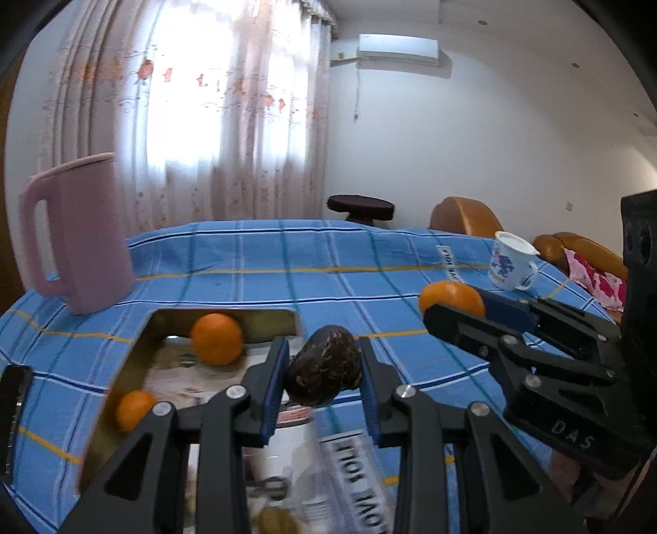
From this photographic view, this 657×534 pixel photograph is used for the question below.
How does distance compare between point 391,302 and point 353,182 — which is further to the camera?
point 353,182

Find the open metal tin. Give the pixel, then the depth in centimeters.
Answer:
(123,362), 14.2 centimeters

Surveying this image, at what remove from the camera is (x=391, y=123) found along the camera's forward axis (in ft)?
6.782

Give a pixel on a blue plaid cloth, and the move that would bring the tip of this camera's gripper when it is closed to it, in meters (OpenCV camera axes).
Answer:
(288, 263), offset (-0.053, -0.063, 0.266)

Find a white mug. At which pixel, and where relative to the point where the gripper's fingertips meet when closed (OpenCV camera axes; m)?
(511, 267), offset (0.366, -0.061, 0.250)

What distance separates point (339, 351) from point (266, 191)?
1.730m

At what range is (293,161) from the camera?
6.339ft

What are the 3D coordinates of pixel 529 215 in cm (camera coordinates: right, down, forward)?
(222.4, -69.7, 192.1)

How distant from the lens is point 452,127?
1869mm

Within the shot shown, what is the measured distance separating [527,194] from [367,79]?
2044mm

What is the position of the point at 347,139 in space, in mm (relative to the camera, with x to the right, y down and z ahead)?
(268, -1442, 2267)

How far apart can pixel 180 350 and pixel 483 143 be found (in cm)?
277.2

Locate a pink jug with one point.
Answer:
(78,238)

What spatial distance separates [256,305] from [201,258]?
14.5 centimetres

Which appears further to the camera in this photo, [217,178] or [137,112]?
[217,178]

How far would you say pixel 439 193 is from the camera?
2.202 metres

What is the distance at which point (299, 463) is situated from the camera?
0.140m

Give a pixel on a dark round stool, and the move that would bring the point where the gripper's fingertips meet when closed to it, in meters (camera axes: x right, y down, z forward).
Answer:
[360,206], offset (0.326, -0.657, 1.869)

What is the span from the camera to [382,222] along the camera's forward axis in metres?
2.387

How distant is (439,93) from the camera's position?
1747 millimetres

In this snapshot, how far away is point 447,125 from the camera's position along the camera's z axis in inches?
73.95

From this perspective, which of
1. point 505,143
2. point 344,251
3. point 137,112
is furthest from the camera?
point 505,143

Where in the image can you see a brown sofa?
(577, 247)
